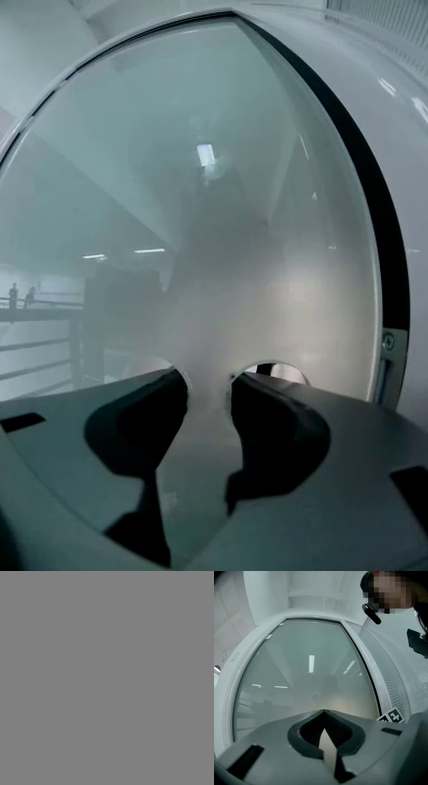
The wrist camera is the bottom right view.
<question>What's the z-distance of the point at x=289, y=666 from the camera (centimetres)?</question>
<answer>35.5 cm</answer>
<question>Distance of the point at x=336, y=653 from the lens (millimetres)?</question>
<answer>456 mm</answer>
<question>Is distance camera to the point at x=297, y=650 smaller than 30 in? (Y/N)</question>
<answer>Y</answer>
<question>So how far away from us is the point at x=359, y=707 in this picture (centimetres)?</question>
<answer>29.5 cm</answer>
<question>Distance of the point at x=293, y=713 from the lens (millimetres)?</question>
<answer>254 mm</answer>
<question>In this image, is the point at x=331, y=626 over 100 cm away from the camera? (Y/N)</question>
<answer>N</answer>
